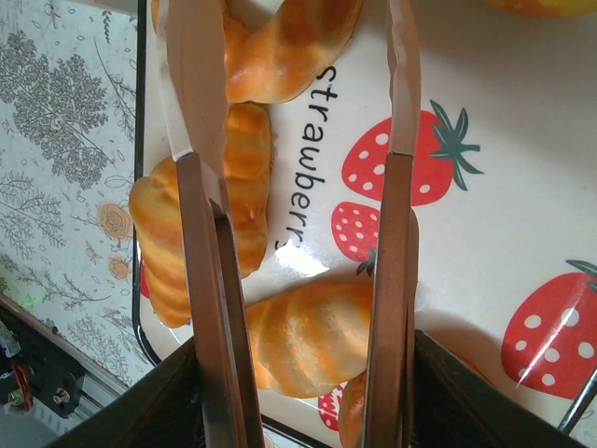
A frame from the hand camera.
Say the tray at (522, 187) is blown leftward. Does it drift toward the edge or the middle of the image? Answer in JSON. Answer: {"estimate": "the middle"}
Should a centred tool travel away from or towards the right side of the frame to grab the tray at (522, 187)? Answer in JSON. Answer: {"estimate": "towards"}
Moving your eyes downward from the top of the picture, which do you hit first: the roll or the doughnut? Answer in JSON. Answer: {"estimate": "the doughnut"}
